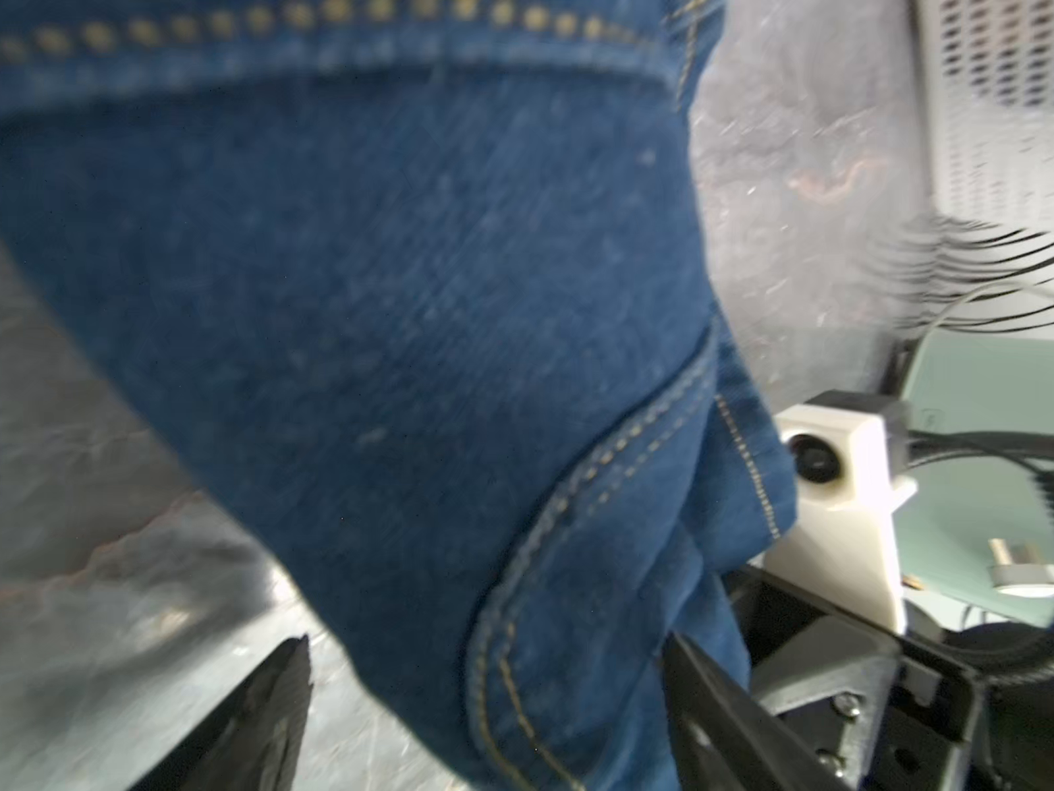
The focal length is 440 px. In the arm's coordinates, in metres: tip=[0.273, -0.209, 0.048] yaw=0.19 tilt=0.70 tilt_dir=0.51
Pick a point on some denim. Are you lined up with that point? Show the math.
Denim: pixel (370, 262)
Going straight down, the gripper lands at: (398, 560)
Gap right in the image: about -0.025 m
Gap up in the image: about 0.074 m
Image right, in the arm's axes = (cos(yaw), sin(yaw)) = (cos(0.19), sin(0.19)) = (0.982, 0.189)
Image up, in the arm's axes = (-sin(yaw), cos(yaw)) = (-0.189, 0.982)
Move = gap right * image right + gap up * image up = -0.025 * (0.982, 0.189) + 0.074 * (-0.189, 0.982) = (-0.039, 0.068) m
Goal = tip + move = (0.273, -0.209) + (-0.039, 0.068) = (0.234, -0.141) m
Length of the move = sqrt((-0.039)^2 + 0.068^2) = 0.078 m
Lined up (within 0.02 m)? 0.078 >= 0.02, so no
